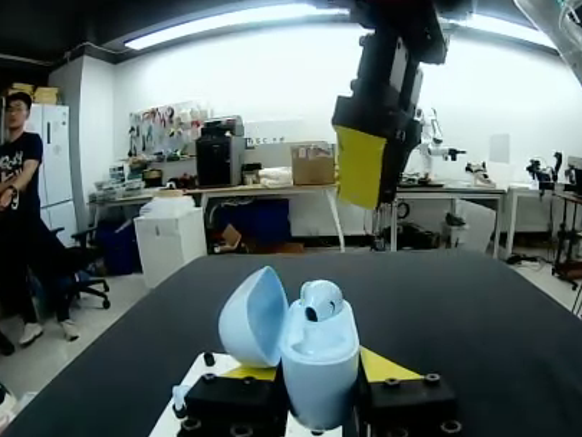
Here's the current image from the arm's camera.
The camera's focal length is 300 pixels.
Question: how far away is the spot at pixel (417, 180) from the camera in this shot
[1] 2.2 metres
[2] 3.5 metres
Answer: 1

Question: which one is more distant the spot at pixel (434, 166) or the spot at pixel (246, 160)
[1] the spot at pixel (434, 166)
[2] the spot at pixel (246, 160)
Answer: 2

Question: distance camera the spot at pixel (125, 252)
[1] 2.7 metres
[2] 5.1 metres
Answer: 1

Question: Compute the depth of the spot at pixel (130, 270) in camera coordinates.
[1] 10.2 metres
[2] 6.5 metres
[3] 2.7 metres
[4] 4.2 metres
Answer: 3

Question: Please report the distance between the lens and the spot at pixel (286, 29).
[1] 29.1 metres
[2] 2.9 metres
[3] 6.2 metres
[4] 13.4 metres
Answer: 2

